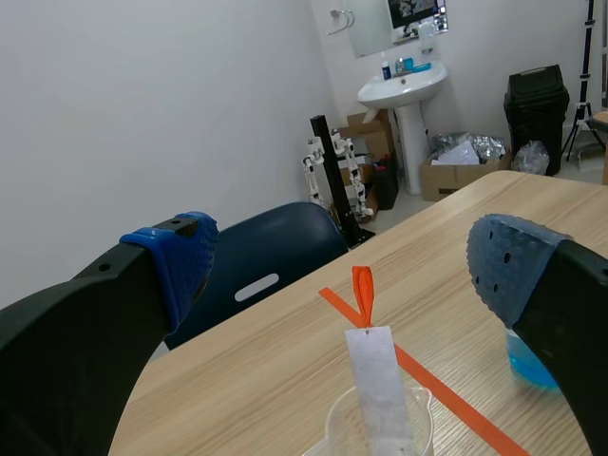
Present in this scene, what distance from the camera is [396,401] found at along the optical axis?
346mm

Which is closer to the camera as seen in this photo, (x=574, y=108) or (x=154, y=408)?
(x=154, y=408)

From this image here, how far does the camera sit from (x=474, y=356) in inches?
17.78

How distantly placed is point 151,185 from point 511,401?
1.206m

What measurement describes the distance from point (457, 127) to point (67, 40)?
223.9 centimetres

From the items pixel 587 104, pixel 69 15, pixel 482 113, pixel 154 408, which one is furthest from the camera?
pixel 482 113

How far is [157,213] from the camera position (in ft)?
4.231

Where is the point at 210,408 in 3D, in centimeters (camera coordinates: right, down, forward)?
(-13.0, 23.4, 49.7)

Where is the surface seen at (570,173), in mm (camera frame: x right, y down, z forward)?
(1533, -358, 2152)

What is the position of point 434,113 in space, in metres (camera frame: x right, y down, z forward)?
(0.870, -0.829, 2.540)

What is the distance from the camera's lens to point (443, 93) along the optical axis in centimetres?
245.1

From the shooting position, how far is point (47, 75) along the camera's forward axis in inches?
40.66

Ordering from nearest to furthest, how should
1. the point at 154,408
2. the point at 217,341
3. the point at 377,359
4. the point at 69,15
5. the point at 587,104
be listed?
the point at 377,359 → the point at 154,408 → the point at 217,341 → the point at 69,15 → the point at 587,104

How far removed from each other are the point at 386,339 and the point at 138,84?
127.6cm

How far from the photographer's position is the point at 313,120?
6.475 ft

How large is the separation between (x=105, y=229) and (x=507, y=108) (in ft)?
7.309

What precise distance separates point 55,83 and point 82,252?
19.14 inches

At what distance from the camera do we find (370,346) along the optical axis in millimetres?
345

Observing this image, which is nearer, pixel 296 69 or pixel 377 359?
pixel 377 359

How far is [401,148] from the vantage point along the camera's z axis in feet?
8.366

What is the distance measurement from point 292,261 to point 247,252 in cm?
10.2

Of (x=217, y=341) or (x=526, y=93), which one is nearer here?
(x=217, y=341)

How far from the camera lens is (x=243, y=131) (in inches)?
67.87
